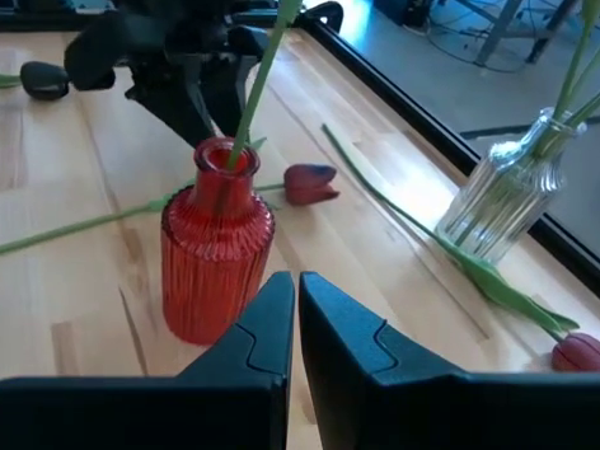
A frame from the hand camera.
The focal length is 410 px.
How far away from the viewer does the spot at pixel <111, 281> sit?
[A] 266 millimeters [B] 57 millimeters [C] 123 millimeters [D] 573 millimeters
A

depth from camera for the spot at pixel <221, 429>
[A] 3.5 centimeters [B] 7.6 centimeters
A

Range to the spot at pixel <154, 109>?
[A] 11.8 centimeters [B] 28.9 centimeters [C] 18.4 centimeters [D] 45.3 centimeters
B

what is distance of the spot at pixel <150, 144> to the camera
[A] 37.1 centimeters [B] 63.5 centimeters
A

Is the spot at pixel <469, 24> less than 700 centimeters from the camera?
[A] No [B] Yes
B

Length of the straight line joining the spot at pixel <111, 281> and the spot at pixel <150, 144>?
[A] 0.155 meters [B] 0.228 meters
A

